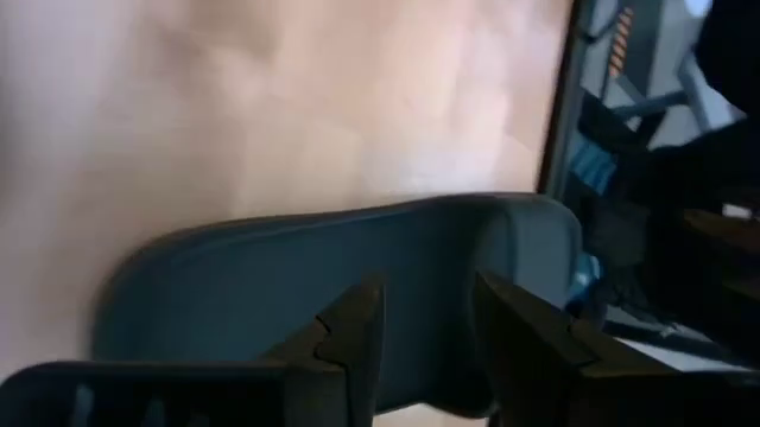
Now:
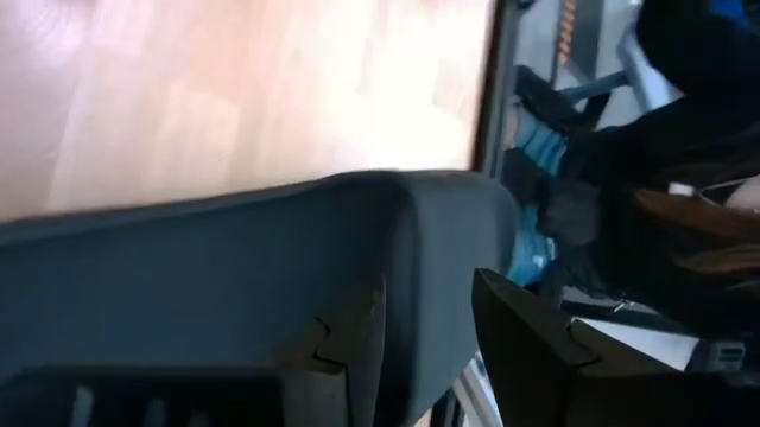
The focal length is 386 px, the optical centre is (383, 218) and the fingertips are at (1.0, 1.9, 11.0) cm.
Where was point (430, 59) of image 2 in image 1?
[505, 96]
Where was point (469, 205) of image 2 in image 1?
[542, 227]
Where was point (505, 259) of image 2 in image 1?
[570, 278]
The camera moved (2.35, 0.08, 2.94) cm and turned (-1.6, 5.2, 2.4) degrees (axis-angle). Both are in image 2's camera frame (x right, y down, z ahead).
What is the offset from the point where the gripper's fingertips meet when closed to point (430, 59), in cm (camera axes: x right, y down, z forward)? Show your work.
In image 1: (505, 96)
Lens distortion: small
Without the rotation = (505, 96) rotated by (1.6, -5.2, -2.4) degrees = (463, 83)
Disparity in x = 463 − 430 = 33 px
Pixels from centre = 463 − 383 = 80 px
Depth = (focal length × move right − pixels from centre × move ahead) ÷ disparity = (386 × 2.35 − 80 × 2.94) ÷ 33 = (907.1 − 235.2) ÷ 33 = 671.9 ÷ 33 = 20.4 cm
Right of the camera = (x − centre x) × depth ÷ focal length = (430 − 383) × 20.4 ÷ 386 = 2.5 cm
Down from the camera = (y − centre y) × depth ÷ focal length = (59 − 218) × 20.4 ÷ 386 = -8.4 cm
From the fingertips = (right, down, depth) − fingertips = (2.5, -8.4, 20.4) − (1.0, 1.9, 11.0) = (1.5, -10.3, 9.4) cm
Is that point where the fingertips would close? no
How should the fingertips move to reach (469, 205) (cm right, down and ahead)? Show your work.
In image 1: (542, 227)
Lens distortion: small
Without the rotation = (542, 227) rotated by (1.6, -5.2, -2.4) degrees = (502, 210)
Disparity in x = 502 − 469 = 33 px
Pixels from centre = 502 − 383 = 119 px
Depth = (focal length × move right − pixels from centre × move ahead) ÷ disparity = (386 × 2.35 − 119 × 2.94) ÷ 33 = (907.1 − 349.86) ÷ 33 = 557.24 ÷ 33 = 16.9 cm
Right of the camera = (x − centre x) × depth ÷ focal length = (469 − 383) × 16.9 ÷ 386 = 3.8 cm
Down from the camera = (y − centre y) × depth ÷ focal length = (205 − 218) × 16.9 ÷ 386 = -0.6 cm
From the fingertips = (right, down, depth) − fingertips = (3.8, -0.6, 16.9) − (1.0, 1.9, 11.0) = (2.8, -2.5, 5.9) cm
Is that point where the fingertips would close? no
